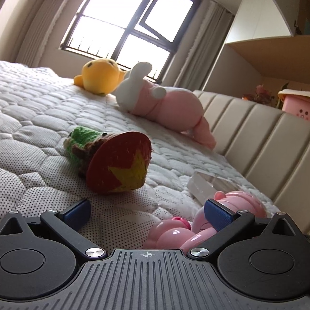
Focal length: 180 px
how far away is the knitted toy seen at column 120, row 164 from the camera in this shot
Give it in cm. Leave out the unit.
15.5
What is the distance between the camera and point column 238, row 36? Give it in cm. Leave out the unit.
111.7
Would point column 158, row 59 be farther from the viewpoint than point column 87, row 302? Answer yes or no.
yes
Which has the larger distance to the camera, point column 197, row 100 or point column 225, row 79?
point column 225, row 79
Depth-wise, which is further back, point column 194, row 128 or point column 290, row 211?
point column 194, row 128
